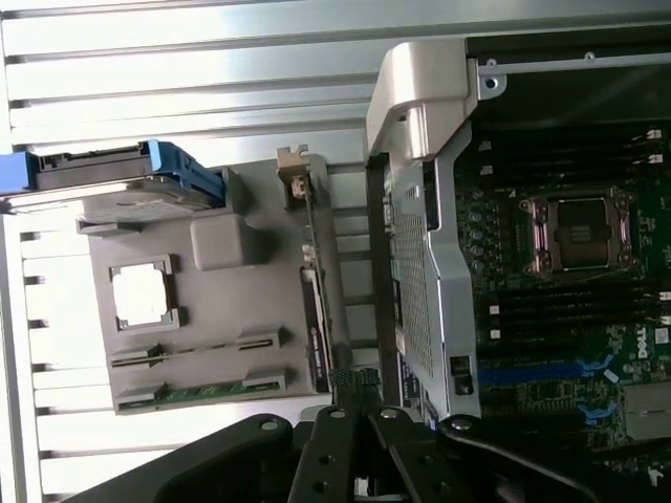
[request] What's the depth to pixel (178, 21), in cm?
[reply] Approx. 37.0 cm
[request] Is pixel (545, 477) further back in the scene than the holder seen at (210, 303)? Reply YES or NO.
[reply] NO
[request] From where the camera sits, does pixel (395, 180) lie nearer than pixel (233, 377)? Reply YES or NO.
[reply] YES
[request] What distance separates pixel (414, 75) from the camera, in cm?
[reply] Approx. 20.5 cm
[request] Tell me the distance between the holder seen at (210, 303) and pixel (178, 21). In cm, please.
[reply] Approx. 25.6 cm
